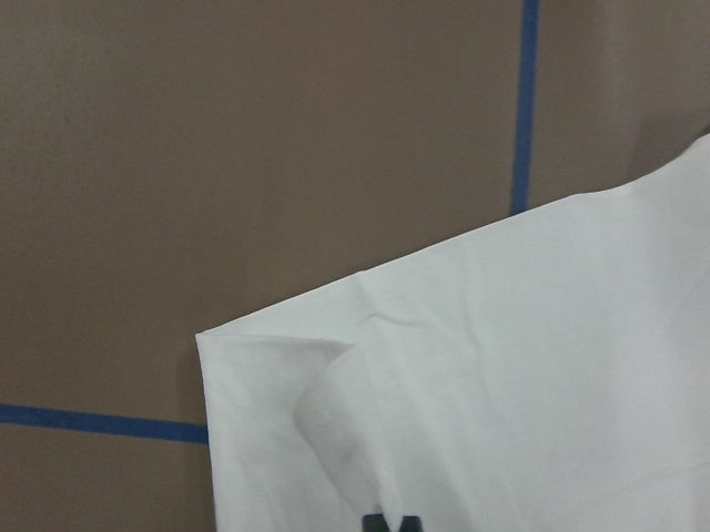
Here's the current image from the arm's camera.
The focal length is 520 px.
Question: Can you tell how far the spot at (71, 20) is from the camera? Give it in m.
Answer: 0.313

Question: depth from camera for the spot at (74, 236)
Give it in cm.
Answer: 28.9

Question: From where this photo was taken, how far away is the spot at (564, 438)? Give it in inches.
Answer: 10.7

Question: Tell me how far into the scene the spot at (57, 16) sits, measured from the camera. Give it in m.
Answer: 0.314

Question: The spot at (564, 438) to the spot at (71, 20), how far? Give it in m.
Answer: 0.375

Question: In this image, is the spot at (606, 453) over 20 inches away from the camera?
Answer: no

